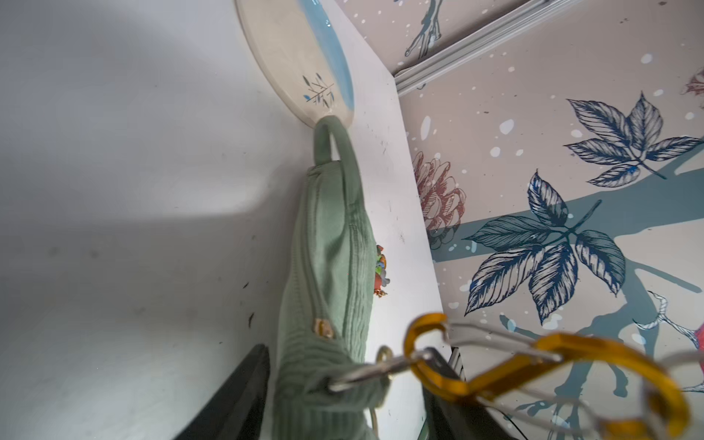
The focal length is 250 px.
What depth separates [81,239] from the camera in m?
0.118

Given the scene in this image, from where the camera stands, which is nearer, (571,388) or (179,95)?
(179,95)

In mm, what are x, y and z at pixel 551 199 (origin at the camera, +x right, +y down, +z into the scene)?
(461, -44, 584)

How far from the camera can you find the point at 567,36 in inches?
22.39

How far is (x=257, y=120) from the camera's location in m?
0.231

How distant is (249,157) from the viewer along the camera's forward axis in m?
0.214

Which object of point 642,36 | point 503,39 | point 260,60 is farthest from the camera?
point 503,39

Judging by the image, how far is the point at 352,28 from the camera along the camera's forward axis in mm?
502

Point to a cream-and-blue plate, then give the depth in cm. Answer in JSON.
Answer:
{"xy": [289, 56], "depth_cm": 28.2}

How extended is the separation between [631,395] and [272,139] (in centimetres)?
80.7

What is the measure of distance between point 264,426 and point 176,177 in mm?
144

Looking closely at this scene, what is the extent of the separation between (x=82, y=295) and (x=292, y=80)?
251mm

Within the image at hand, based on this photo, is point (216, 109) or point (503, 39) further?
point (503, 39)

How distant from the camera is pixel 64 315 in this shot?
0.109 meters

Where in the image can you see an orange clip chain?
(431, 344)

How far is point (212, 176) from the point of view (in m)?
0.182

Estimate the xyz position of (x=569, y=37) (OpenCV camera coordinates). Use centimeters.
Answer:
(49.3, -38.8, 56.7)

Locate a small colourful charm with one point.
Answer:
(380, 267)

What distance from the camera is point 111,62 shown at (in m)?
0.142

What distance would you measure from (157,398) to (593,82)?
838 millimetres
